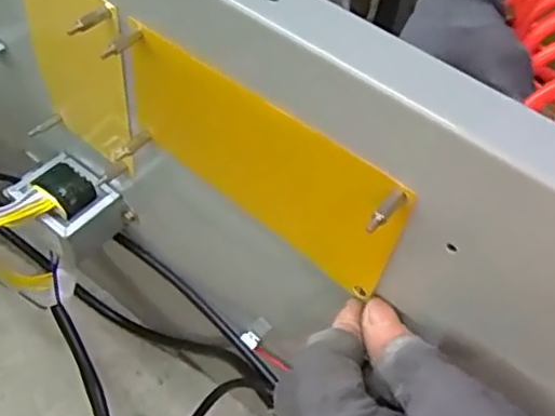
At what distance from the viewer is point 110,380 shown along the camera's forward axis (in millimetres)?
450

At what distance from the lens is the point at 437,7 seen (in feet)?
1.20

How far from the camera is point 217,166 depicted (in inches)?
10.87

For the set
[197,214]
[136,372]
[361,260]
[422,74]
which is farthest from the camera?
[136,372]

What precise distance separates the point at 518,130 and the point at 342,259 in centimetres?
10.1

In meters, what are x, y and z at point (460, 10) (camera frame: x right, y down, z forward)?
(0.105, -0.113, 0.357)

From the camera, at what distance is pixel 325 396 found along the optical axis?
0.22 meters

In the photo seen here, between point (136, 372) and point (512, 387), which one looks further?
point (136, 372)

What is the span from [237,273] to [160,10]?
0.599 feet

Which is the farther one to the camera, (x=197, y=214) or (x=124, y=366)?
(x=124, y=366)

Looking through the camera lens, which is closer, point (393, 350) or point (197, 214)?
point (393, 350)

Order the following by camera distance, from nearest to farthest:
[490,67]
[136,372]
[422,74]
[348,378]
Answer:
[422,74], [348,378], [490,67], [136,372]

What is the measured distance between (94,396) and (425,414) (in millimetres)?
253

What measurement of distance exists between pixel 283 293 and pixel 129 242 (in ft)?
0.33

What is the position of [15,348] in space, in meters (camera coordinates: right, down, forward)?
(-0.189, 0.101, 0.455)

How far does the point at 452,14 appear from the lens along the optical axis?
1.173 ft

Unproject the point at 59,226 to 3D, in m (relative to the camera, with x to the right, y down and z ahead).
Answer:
(-0.121, 0.010, 0.348)

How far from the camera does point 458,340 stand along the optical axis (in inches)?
9.69

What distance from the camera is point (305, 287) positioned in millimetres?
368

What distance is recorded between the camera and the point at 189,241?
37.4 cm

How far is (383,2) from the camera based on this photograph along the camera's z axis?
1.23m

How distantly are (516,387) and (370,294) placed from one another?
64 mm
